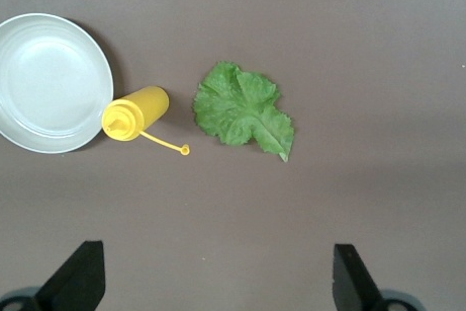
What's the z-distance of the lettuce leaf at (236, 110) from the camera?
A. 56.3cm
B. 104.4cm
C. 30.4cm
A
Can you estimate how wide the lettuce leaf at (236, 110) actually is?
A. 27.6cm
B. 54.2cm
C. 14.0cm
C
